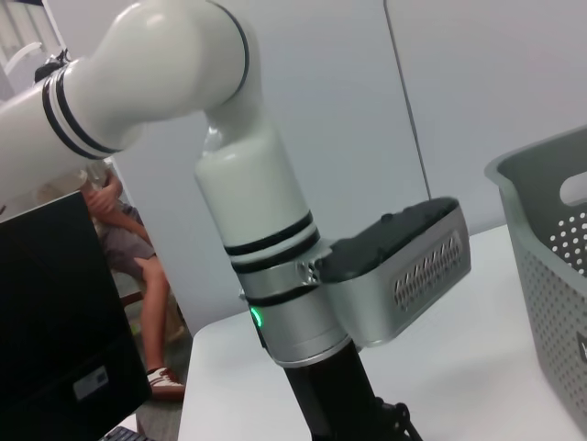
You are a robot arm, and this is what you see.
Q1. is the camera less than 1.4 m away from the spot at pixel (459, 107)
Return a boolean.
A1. true

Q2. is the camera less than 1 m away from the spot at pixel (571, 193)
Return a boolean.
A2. true

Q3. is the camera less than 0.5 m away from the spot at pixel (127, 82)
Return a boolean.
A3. true

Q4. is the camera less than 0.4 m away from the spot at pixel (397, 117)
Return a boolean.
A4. false

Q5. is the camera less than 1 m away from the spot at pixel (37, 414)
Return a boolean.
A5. true

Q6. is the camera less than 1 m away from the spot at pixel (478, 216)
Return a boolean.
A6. true

